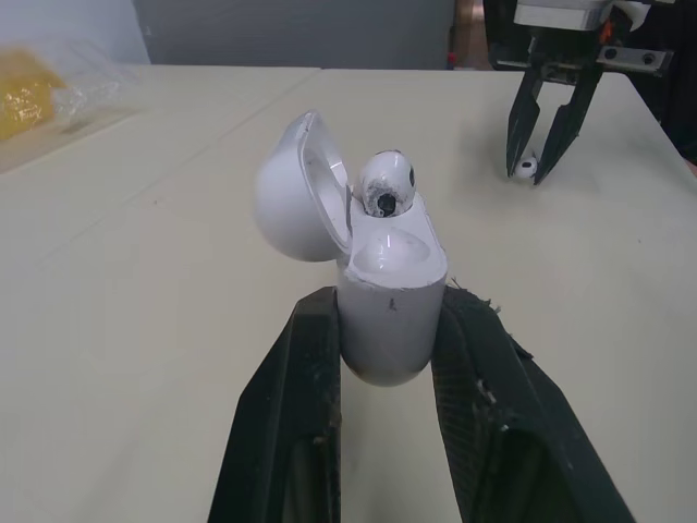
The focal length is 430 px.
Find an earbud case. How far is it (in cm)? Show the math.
Pixel: (390, 258)
Opposite edges: (286, 130), (431, 352)
Size in the image = √((431 - 286)² + (352 - 130)²) = 265 px
Physical size ≈ 5.1 cm
Distance = focal length × physical size / size in the image = 430 × 5.1 / 265 = 8.3 cm
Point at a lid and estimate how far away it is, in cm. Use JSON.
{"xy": [303, 191], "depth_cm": 7.3}
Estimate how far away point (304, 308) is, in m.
0.078
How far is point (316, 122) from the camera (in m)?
0.086
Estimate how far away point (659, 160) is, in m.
0.327
